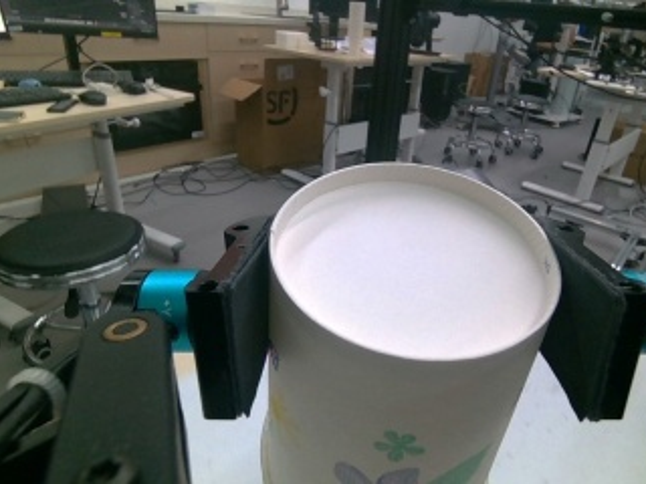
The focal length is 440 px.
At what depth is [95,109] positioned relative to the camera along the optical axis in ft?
4.283

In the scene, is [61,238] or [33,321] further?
[33,321]

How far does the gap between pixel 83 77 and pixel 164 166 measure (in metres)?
1.147

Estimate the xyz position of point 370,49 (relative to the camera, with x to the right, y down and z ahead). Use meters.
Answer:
(0.259, -1.041, 2.343)

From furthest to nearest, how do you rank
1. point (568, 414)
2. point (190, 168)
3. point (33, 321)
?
point (190, 168) → point (33, 321) → point (568, 414)

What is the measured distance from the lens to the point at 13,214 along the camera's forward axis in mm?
2147

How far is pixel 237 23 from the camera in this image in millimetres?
2657

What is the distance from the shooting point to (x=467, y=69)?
4.431m

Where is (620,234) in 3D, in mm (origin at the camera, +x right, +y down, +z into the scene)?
(1494, -35, 2069)

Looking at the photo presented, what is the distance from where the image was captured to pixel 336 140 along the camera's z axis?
90.35 inches

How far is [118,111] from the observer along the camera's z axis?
53.04 inches

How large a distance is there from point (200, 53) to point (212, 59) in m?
0.081

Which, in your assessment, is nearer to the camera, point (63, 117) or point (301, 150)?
point (63, 117)

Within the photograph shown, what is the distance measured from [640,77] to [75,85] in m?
1.897

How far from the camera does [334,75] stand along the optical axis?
2.138 meters

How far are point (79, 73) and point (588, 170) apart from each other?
8.268 ft

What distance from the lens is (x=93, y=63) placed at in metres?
2.219
